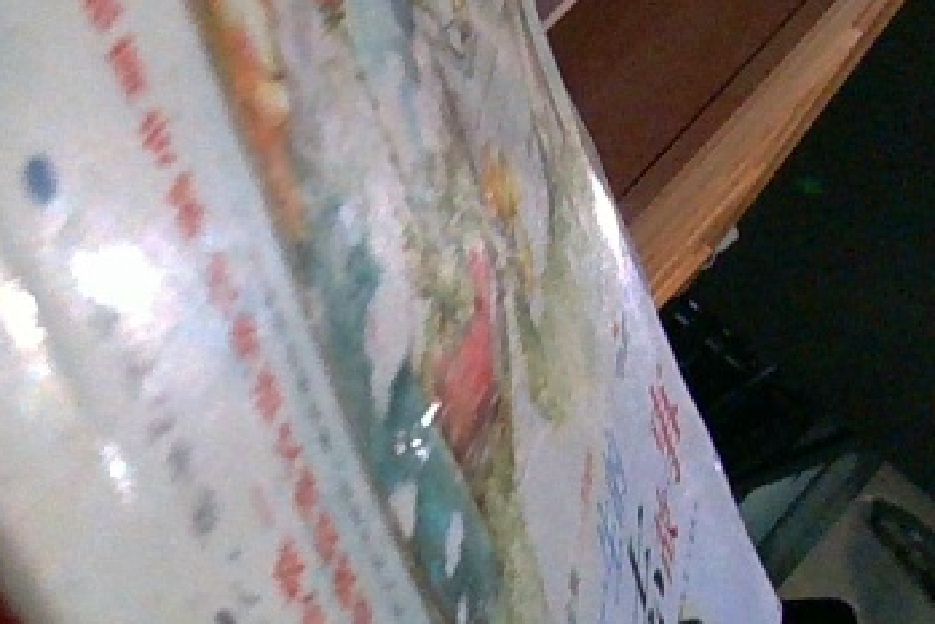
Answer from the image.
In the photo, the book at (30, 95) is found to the left of the gripper.
